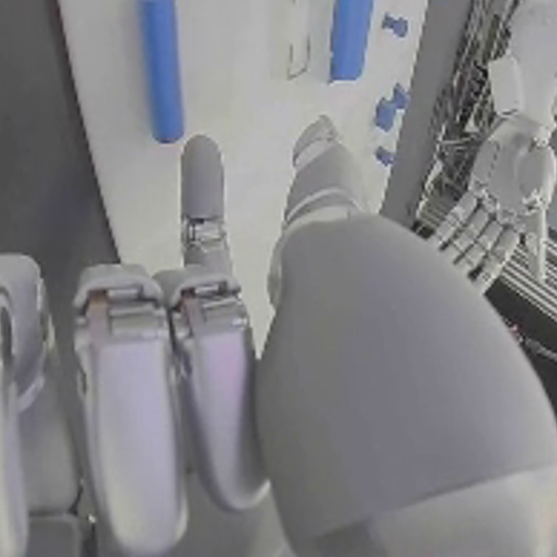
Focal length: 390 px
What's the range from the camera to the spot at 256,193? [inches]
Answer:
10.0
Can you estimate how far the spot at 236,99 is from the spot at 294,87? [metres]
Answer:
0.050
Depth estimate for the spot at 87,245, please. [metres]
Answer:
0.165
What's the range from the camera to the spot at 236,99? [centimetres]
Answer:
19.6
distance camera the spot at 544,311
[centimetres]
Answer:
102.7
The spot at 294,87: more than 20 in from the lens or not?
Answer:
no
